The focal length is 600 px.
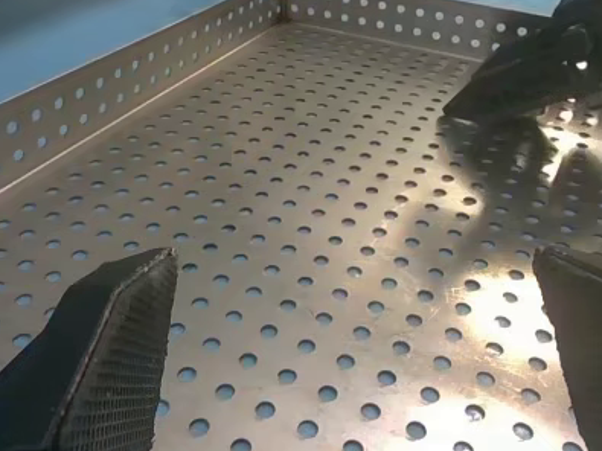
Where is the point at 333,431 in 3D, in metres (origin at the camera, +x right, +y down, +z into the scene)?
(0.010, 0.062, 0.181)

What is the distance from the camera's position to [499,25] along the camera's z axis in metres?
0.417

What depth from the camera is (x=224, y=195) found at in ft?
0.927

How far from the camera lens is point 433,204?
0.923 feet

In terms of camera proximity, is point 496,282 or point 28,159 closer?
point 496,282

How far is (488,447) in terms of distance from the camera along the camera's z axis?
0.178 m

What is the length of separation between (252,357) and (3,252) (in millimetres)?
120

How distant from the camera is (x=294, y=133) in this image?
33.4 centimetres

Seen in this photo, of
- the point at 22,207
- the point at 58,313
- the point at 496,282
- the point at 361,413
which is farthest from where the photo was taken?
the point at 22,207

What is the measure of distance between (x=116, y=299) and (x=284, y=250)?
0.567 ft

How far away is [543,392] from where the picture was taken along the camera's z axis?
0.637ft

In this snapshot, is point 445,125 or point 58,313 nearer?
point 58,313

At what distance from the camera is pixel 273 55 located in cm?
42.5

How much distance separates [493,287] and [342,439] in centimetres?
9.3

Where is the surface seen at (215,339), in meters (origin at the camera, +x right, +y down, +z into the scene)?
(-0.030, 0.040, 0.210)

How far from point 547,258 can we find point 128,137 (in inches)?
10.56

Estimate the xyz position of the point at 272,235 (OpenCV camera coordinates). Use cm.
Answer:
(-1.2, 0.4, 25.8)

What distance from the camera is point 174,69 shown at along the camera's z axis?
375mm

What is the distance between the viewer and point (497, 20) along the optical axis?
416 mm

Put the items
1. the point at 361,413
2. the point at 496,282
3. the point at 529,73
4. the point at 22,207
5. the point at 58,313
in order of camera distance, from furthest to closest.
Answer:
the point at 529,73
the point at 22,207
the point at 496,282
the point at 361,413
the point at 58,313

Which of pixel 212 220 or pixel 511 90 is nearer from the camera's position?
pixel 212 220

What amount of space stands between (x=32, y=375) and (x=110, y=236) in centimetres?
19.5

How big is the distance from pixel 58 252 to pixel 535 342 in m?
0.189
